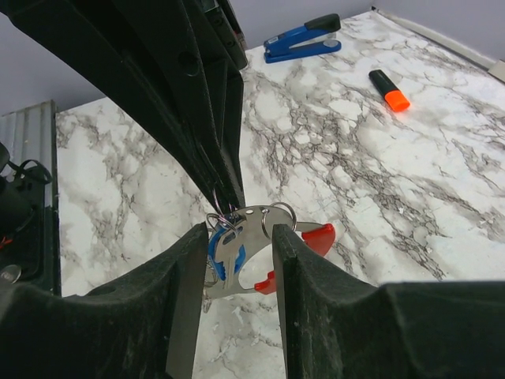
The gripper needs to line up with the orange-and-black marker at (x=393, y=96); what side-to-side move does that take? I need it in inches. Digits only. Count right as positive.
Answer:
8.9
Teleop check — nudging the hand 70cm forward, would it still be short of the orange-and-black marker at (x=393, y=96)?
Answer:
No
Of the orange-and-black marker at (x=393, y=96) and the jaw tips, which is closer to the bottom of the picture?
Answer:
The jaw tips
